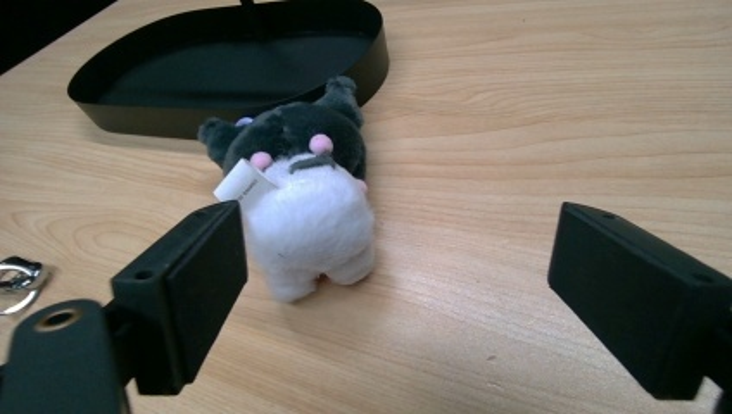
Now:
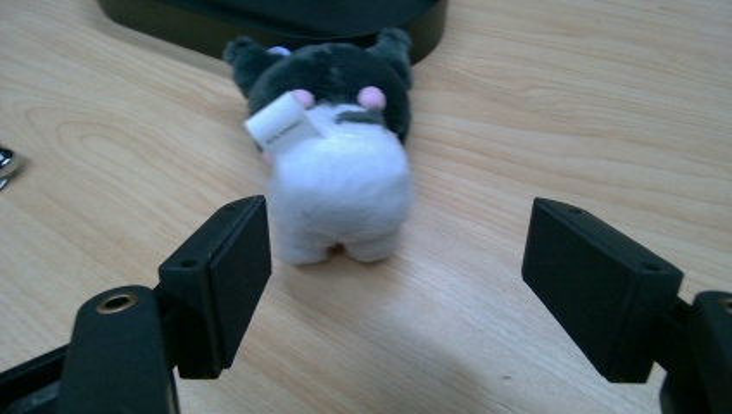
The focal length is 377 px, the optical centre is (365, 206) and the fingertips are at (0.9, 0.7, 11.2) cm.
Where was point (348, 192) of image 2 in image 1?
[309, 228]
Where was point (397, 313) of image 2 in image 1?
[386, 323]
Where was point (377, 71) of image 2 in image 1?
[323, 119]
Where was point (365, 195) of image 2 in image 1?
[325, 227]
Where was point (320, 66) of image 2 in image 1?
[273, 128]
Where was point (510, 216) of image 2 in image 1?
[473, 213]
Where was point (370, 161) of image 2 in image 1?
[323, 197]
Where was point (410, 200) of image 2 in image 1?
[371, 222]
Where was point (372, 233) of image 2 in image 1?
[343, 258]
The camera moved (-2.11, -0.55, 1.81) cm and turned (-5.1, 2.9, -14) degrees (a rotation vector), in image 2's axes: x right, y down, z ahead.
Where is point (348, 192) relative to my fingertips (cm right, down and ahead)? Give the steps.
Same point in image 1: (309, 228)
Lens distortion: small
Without the rotation = (309, 228) rotated by (5.1, -2.9, 14) degrees = (290, 178)
Shift in x = 290 − 348 = -58 px
Pixels from centre = 290 − 365 = -75 px
Depth = (focal length × move right − pixels from centre × move ahead) ÷ shift = (377 × (-2.11) − (-75) × 1.81) ÷ (-58) = (-795.47 − (-135.75)) ÷ (-58) = -659.72 ÷ (-58) = 11.4 cm
Right of the camera = (x − centre x) × depth ÷ focal length = (348 − 365) × 11.4 ÷ 377 = -0.5 cm
Down from the camera = (y − centre y) × depth ÷ focal length = (192 − 206) × 11.4 ÷ 377 = -0.4 cm
Offset = (right, down, depth) − fingertips = (-0.5, -0.4, 11.4) − (0.9, 0.7, 11.2) = (-1.4, -1.1, 0.2) cm
Is that point where the fingertips would close? yes
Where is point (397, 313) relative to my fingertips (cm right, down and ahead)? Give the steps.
Same point in image 1: (386, 323)
Lens distortion: small
Without the rotation = (386, 323) rotated by (5.1, -2.9, 14) degrees = (343, 287)
Shift in x = 343 − 397 = -54 px
Pixels from centre = 343 − 365 = -22 px
Depth = (focal length × move right − pixels from centre × move ahead) ÷ shift = (377 × (-2.11) − (-22) × 1.81) ÷ (-54) = (-795.47 − (-39.82)) ÷ (-54) = -755.65 ÷ (-54) = 14.0 cm
Right of the camera = (x − centre x) × depth ÷ focal length = (397 − 365) × 14.0 ÷ 377 = 1.2 cm
Down from the camera = (y − centre y) × depth ÷ focal length = (313 − 206) × 14.0 ÷ 377 = 4.0 cm
Offset = (right, down, depth) − fingertips = (1.2, 4.0, 14.0) − (0.9, 0.7, 11.2) = (0.3, 3.3, 2.8) cm
Is that point where the fingertips would close? no
